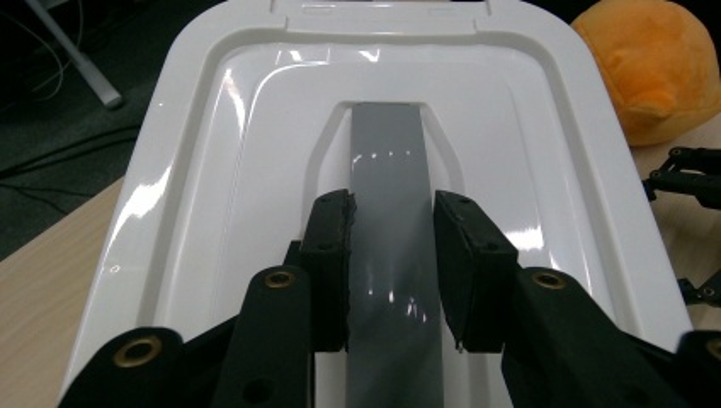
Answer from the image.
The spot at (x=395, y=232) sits 11.2 cm from the camera.
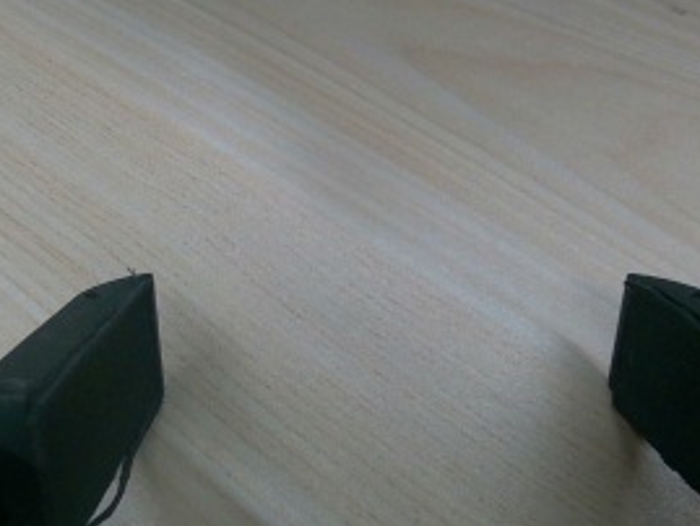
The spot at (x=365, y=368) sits 10.4 cm from the camera.
